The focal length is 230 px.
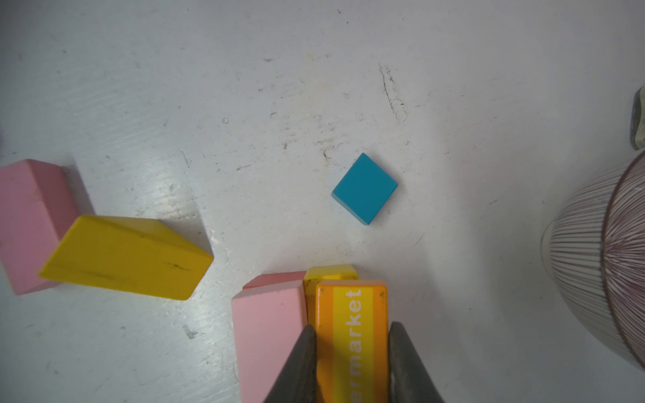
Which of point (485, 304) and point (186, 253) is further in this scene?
point (485, 304)

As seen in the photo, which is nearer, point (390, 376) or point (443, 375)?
point (390, 376)

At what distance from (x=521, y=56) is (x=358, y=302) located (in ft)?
0.682

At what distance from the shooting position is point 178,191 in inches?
5.35

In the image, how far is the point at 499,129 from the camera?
6.35 inches

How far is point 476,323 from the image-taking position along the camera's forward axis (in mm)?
149

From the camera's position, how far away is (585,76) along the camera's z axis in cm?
17.2

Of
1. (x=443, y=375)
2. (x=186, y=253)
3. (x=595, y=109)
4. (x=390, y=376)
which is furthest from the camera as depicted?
(x=595, y=109)

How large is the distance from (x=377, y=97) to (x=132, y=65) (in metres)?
0.155

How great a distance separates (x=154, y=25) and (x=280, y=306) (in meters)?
0.182

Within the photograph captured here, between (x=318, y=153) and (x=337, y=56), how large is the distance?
66mm

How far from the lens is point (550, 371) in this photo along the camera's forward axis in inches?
5.97

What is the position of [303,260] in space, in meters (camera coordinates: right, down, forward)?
(-0.027, 0.028, 0.140)

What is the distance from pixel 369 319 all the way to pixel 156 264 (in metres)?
0.111

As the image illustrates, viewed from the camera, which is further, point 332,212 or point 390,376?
point 332,212

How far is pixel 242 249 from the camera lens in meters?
0.137

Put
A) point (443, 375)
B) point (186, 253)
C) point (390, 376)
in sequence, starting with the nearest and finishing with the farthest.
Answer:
point (390, 376) < point (186, 253) < point (443, 375)

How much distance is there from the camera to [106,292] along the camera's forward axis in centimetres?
12.8

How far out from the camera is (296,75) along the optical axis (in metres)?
0.149

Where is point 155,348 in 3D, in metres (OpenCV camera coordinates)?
(-0.111, 0.072, 0.128)

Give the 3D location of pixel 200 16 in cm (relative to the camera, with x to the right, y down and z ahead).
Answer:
(-9.5, -12.0, 14.5)

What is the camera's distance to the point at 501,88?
164mm

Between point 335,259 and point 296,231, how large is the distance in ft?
0.096
